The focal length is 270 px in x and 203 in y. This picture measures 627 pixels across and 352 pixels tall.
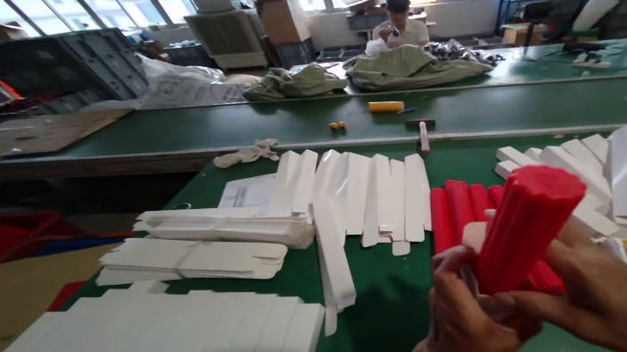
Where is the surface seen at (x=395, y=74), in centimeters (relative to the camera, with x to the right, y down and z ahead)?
(44.6, -75.5, 141.8)

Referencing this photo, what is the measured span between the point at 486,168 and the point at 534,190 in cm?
73.7

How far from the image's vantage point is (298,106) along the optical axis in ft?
5.499

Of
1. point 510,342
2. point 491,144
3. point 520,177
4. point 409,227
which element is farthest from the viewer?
point 491,144

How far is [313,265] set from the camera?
0.639 metres

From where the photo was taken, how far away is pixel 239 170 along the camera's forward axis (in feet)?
3.576

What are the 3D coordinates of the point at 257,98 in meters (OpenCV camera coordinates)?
(-0.316, -0.613, 1.749)

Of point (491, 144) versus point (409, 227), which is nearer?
point (409, 227)

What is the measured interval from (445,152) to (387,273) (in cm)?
54.5

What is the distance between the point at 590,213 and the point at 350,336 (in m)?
0.601

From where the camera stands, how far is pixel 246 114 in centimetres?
167.9

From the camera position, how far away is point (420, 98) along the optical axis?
4.312ft

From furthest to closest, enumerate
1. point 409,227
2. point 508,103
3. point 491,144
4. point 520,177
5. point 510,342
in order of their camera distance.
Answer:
1. point 508,103
2. point 491,144
3. point 409,227
4. point 510,342
5. point 520,177

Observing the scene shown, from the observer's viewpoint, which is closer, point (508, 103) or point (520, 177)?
point (520, 177)

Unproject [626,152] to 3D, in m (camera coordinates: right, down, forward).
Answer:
(0.737, -0.071, 0.468)

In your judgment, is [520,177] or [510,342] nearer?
[520,177]

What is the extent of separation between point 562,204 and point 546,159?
0.759 metres

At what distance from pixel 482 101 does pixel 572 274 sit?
1.545 metres

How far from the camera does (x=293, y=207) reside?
2.565 feet

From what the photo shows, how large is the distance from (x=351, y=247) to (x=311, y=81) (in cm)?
125.7

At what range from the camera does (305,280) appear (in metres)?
0.601

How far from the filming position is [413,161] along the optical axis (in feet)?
2.662

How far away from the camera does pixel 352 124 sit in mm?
1251
